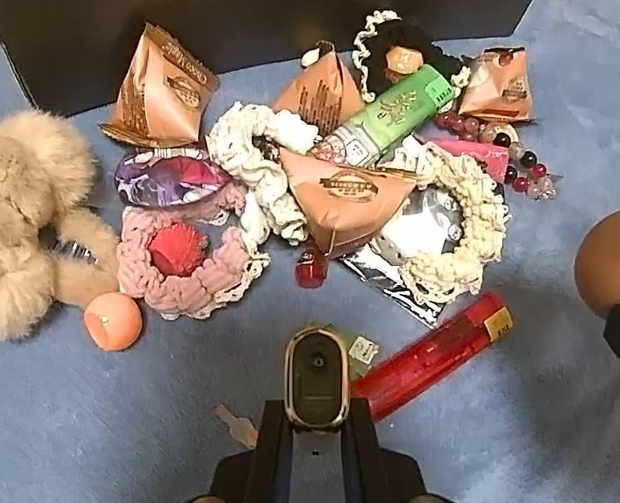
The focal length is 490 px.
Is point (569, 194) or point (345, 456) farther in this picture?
point (569, 194)

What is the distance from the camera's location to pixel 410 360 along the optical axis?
0.199 m

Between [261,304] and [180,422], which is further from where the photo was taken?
[261,304]

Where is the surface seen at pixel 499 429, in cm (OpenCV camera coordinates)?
(8.4, 7.8, 19.7)

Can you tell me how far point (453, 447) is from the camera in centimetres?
19.2

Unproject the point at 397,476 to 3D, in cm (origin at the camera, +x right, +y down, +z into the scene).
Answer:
(1.6, 4.2, 8.5)

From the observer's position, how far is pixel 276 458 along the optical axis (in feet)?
0.301

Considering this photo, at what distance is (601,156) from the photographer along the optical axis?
0.868ft

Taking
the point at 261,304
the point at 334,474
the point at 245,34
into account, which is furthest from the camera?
the point at 245,34

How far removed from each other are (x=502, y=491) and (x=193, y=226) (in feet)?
0.597

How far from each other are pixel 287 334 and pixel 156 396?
2.37 inches

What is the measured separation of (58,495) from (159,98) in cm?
17.3

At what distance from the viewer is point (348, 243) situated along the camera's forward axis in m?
0.188

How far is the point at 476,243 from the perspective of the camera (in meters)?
0.206

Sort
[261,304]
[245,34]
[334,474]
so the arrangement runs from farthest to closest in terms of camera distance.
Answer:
[245,34]
[261,304]
[334,474]

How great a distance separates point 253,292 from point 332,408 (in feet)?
0.345

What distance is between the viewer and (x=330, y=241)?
7.12 inches

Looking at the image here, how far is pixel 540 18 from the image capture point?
1.025 ft

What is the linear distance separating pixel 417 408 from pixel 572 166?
0.560 ft

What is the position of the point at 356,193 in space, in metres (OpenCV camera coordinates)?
(0.017, -0.021, 0.178)

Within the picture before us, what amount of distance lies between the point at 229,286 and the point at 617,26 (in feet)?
1.257

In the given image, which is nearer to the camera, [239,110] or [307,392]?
[307,392]

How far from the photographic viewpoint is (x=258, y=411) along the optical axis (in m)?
0.190
